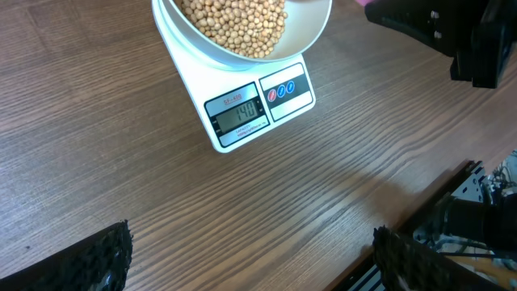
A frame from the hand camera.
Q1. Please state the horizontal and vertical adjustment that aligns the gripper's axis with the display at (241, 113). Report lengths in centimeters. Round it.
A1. Left by 2 cm / down by 3 cm

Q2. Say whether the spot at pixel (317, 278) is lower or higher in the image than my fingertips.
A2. Lower

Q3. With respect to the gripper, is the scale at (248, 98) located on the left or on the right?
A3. Left

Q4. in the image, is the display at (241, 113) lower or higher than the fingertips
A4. Higher

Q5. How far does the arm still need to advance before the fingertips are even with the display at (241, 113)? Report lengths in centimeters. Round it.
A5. About 21 cm

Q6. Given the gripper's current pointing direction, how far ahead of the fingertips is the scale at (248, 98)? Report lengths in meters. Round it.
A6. About 0.22 m

